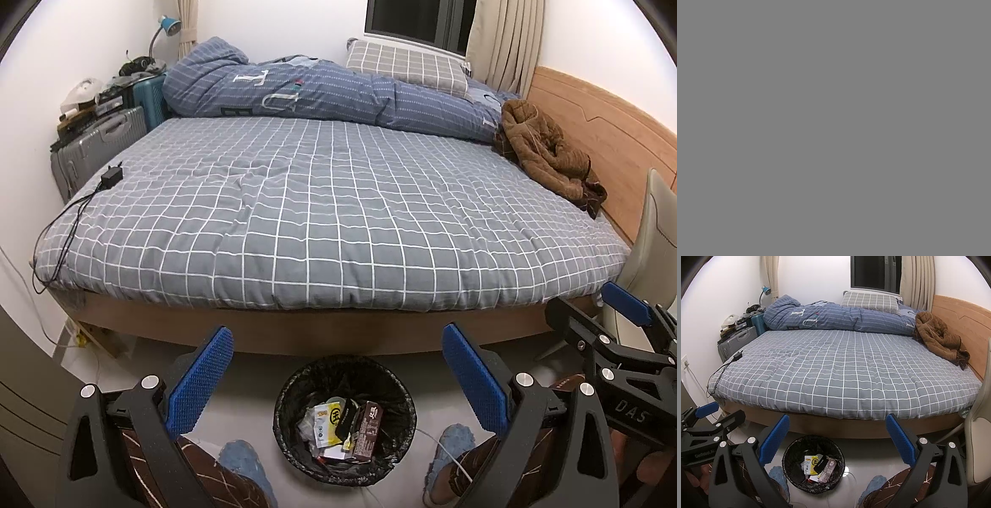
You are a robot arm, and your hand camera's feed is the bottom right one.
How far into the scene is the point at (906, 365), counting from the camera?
0.526 metres
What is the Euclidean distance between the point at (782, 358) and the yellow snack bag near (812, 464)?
0.566 metres
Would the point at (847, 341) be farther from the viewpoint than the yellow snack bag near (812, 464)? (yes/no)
Yes
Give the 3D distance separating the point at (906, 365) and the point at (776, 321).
1.276 metres
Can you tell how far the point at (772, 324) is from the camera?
1.061 metres
